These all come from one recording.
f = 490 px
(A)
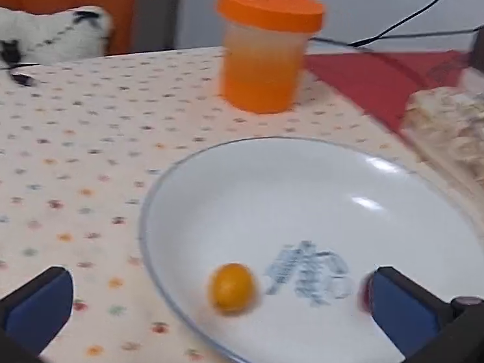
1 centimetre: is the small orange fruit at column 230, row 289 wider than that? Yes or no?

Yes.

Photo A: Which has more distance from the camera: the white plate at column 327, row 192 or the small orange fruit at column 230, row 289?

The white plate.

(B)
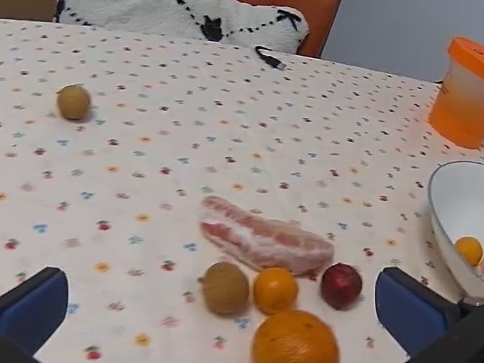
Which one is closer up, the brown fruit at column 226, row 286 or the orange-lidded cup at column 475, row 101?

The brown fruit.

